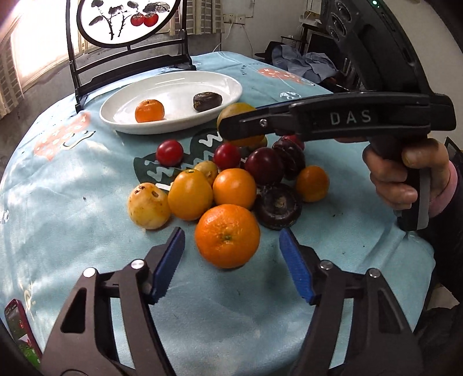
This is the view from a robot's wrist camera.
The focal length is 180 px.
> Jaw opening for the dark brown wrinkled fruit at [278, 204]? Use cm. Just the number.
3.9
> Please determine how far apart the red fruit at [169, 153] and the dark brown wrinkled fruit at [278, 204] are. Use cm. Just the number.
12.1
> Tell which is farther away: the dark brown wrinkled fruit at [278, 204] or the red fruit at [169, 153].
red fruit
